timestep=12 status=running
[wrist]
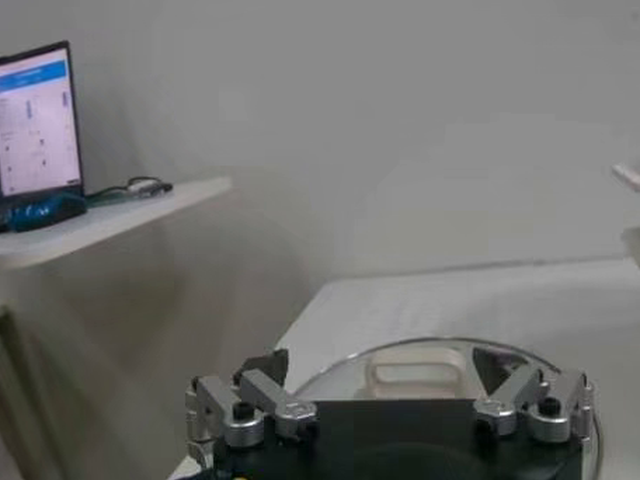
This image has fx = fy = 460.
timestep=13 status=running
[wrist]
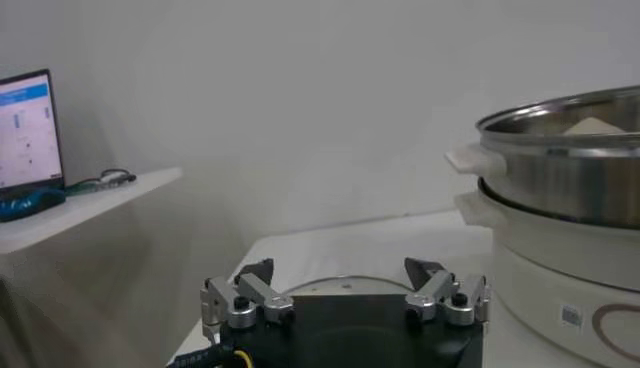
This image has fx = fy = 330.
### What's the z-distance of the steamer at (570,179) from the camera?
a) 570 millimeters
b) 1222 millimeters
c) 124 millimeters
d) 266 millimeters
d)

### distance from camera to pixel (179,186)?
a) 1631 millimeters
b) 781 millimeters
b)

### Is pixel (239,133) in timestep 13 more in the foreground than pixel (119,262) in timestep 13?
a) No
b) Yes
b)

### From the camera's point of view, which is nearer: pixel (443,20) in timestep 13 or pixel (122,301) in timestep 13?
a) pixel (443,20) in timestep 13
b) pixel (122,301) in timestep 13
a)

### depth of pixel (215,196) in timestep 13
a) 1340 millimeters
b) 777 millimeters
b)

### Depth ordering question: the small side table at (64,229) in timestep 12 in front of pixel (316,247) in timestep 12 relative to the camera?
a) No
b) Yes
b)

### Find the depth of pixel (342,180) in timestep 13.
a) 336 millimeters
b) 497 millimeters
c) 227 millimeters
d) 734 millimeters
d)

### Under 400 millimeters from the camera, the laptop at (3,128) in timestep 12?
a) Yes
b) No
b)

